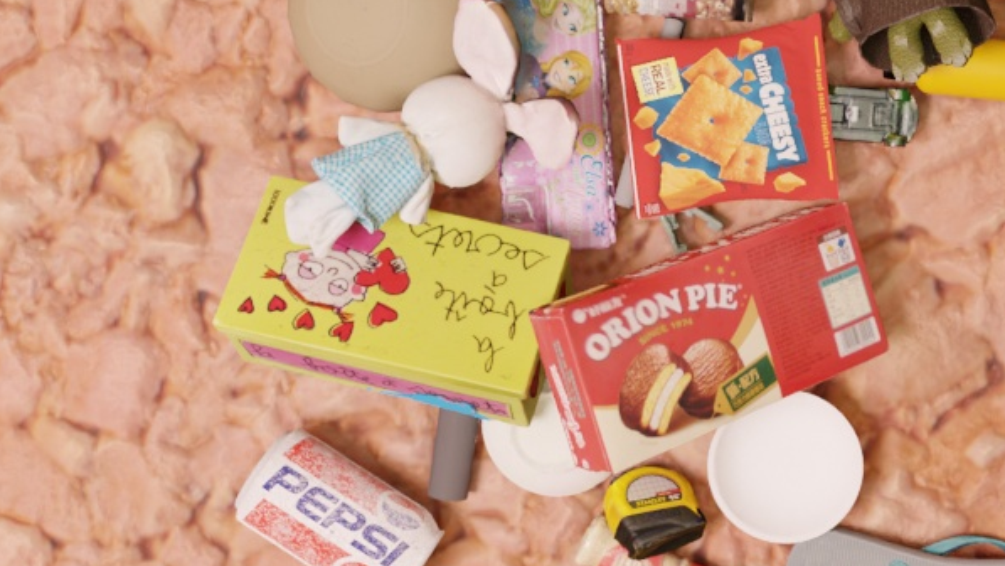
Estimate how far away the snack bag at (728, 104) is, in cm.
108.8
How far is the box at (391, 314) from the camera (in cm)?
107.1
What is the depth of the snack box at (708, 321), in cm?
104.9
